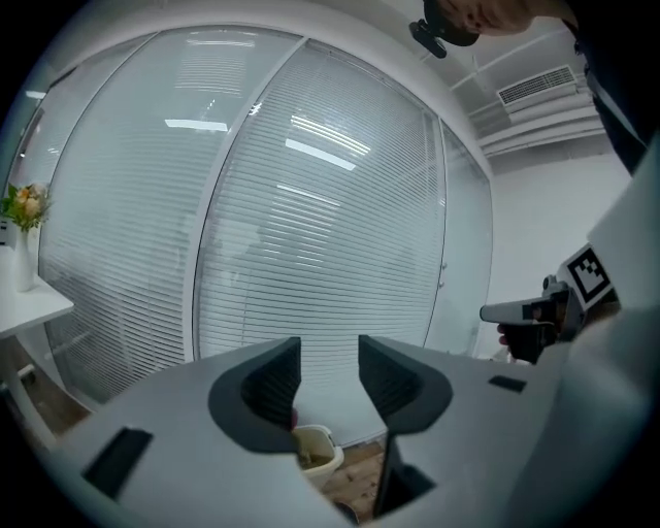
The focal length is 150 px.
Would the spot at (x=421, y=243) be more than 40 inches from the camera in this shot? no
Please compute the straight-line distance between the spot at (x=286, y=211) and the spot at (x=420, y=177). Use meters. 0.636 meters
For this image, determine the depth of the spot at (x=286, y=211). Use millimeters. 400 millimeters
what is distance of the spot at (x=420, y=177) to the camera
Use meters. 0.615 meters
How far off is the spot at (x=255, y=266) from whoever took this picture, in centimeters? 38.1 centimeters
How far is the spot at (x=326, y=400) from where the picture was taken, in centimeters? 53.5 centimeters
